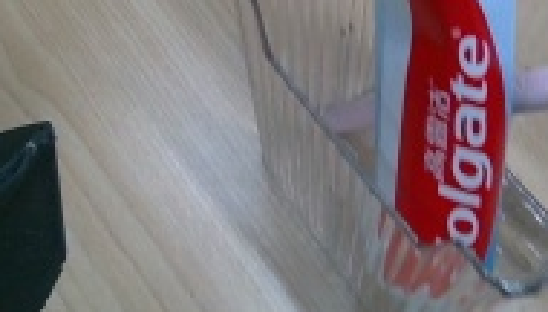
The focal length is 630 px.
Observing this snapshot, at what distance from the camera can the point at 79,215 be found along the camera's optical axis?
24.4cm

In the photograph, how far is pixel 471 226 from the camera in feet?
0.584

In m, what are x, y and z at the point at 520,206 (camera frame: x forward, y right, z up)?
(0.239, 0.094, -0.019)

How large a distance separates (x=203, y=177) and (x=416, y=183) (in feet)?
0.324

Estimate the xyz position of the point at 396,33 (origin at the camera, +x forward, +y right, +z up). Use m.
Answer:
(0.173, 0.034, 0.034)

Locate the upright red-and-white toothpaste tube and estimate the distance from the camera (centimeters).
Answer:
(442, 56), 16.2 centimeters

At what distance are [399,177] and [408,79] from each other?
29mm

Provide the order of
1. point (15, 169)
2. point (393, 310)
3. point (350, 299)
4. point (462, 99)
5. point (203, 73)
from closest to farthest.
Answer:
point (15, 169) < point (462, 99) < point (393, 310) < point (350, 299) < point (203, 73)

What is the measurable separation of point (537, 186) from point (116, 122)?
6.76 inches

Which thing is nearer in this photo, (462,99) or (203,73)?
(462,99)

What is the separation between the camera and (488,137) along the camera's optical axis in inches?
6.65

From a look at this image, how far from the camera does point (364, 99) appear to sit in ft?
0.823

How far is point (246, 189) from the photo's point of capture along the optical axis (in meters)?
0.247

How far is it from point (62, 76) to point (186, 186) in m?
0.080

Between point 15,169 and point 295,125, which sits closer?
point 15,169

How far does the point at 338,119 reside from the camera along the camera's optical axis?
0.816 feet

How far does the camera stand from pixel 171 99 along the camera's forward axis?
267mm

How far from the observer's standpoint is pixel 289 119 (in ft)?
0.592

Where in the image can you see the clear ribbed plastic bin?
(422, 241)
